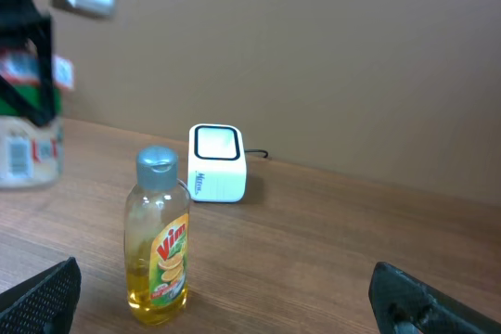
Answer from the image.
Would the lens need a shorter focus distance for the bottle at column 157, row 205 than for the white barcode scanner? Yes.
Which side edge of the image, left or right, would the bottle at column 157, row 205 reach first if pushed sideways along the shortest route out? Left.
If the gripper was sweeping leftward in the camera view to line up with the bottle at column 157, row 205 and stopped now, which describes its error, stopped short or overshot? Stopped short.
